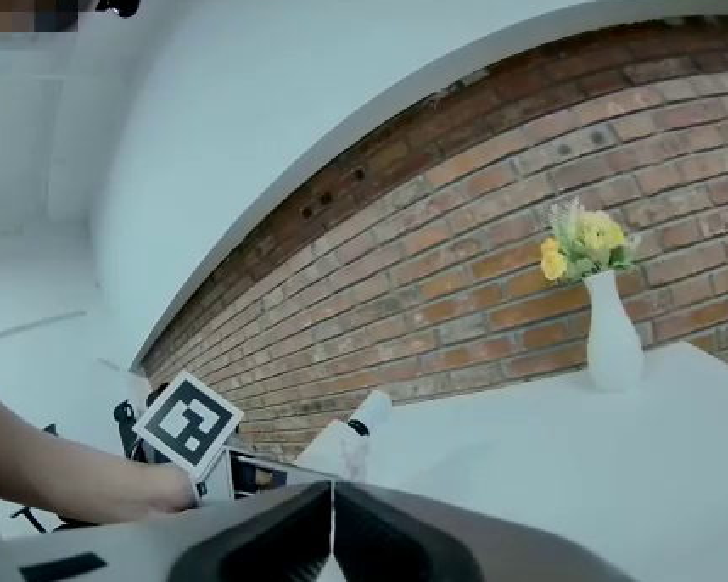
[request] Can you tell if point (299, 330) is more than 140 cm away from the camera? Write 1 for yes and 0 for no.
[reply] 0
[request] What's the depth of point (542, 306) in this frame?
[reply] 49.5 cm.
[request] Please report the distance between the lens and point (185, 235).
[reply] 85.2 cm.
[request] Say the depth of point (324, 353).
[reply] 76.9 cm.
[request] closest to cam between point (128, 202) and point (391, 155)?
[reply] Point (391, 155).
[request] At what distance from the camera does point (372, 173) appear?
[reply] 64.9 cm.
[request] How much distance lies between point (185, 235) and point (372, 173), point to point?
[reply] 71.3 cm.
